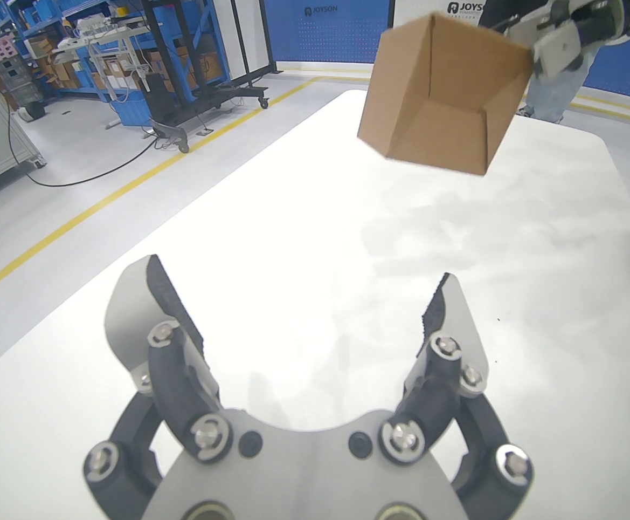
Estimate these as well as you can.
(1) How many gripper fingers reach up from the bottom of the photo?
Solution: Two fingers.
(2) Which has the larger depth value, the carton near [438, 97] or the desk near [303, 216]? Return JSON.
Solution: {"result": "desk"}
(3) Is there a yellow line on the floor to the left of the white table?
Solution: Yes, a yellow line runs along the floor there.
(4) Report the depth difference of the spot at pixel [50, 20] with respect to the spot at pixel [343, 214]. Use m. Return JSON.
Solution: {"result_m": 1.854}
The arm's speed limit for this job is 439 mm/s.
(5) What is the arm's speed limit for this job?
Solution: 439 mm/s.
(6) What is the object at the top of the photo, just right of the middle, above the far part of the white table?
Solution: It is an open brown cardboard box.
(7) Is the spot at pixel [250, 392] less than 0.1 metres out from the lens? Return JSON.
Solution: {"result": false}
